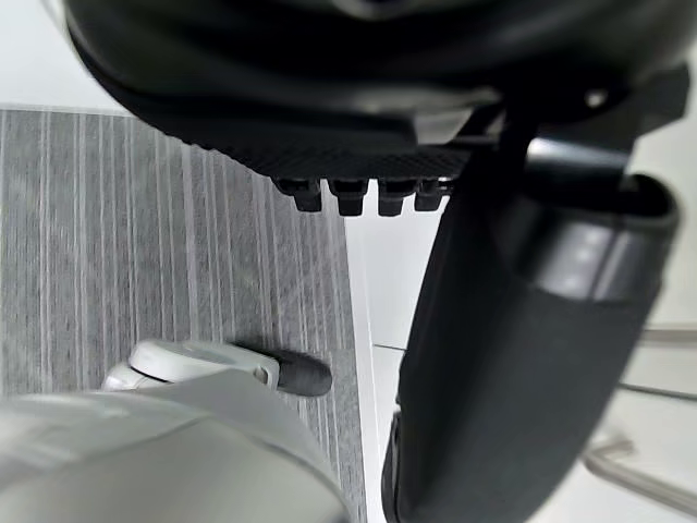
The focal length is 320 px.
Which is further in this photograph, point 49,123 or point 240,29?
point 49,123

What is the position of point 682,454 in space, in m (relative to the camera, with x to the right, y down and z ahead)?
(0.177, 0.097, 0.174)

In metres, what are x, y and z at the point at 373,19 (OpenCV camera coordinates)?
(0.001, -0.033, 0.041)

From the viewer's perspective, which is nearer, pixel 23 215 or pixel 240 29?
pixel 240 29

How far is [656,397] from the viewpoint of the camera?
0.191m

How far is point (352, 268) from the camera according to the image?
2.135 ft

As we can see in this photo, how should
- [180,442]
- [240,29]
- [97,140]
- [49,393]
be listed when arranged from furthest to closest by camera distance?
[97,140] → [49,393] → [180,442] → [240,29]

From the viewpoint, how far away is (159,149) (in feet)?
1.929

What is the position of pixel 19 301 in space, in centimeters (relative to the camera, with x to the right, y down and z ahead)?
(-53.0, 3.6, 49.7)

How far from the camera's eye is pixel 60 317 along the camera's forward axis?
0.510 metres

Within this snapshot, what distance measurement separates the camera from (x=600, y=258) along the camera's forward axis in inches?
1.64

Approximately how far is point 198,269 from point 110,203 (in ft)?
0.583

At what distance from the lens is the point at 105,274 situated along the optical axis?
536 millimetres

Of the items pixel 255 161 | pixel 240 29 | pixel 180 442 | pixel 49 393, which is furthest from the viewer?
pixel 49 393

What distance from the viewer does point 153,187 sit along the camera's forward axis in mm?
576

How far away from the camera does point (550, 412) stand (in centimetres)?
5.2

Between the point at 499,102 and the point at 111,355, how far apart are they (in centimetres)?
65.4

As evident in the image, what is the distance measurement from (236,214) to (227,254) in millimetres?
80

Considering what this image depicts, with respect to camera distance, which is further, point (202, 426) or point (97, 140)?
point (97, 140)

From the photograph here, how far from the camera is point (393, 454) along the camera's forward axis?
0.069m

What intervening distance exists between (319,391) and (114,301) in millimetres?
381

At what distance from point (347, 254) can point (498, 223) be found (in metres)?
0.626

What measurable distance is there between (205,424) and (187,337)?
0.402m
